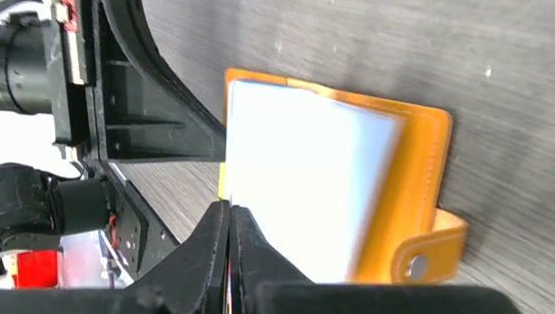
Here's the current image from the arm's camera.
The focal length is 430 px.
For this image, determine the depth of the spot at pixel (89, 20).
9.3 in.
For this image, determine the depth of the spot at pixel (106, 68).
9.8 in.
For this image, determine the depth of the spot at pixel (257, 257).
3.7 in.
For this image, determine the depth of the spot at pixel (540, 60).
6.1 in.
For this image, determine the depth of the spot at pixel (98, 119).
10.1 in.
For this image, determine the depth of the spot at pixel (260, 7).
10.5 in.
